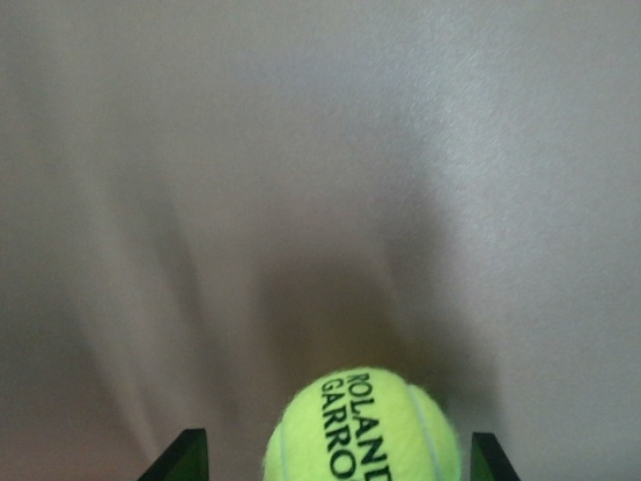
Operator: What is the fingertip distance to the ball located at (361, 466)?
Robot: Around 3.8 centimetres.
